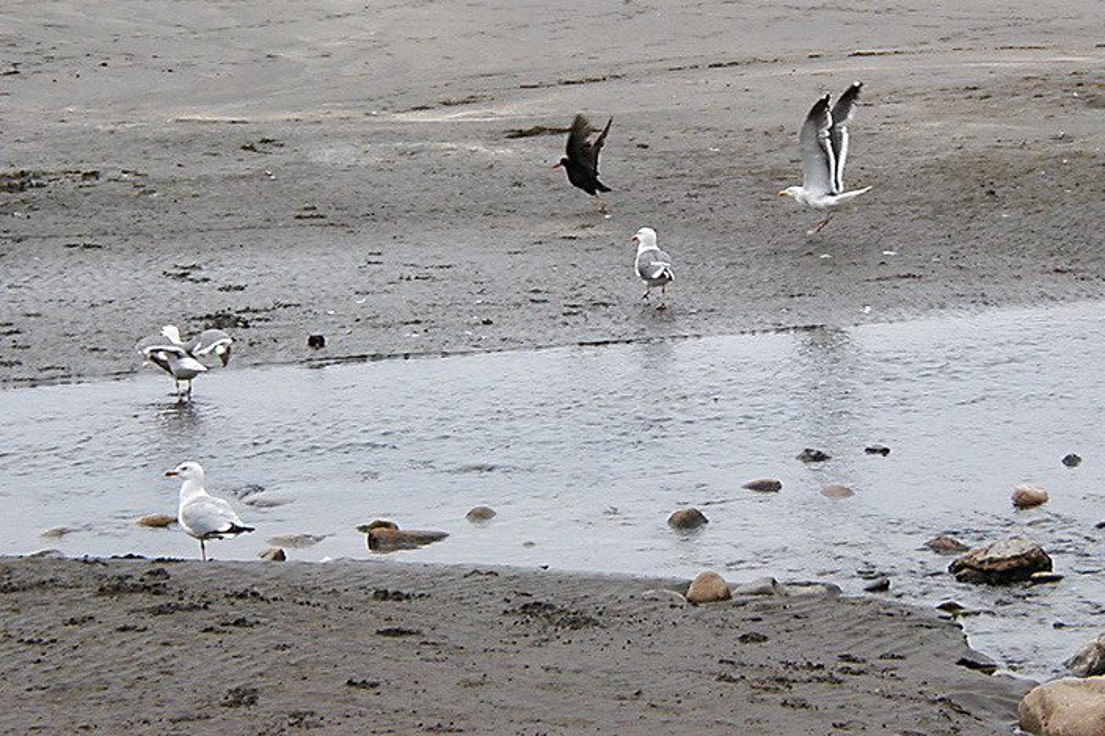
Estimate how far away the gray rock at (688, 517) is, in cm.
1146.1
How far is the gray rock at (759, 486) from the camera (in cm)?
1222.7
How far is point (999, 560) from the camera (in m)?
10.352
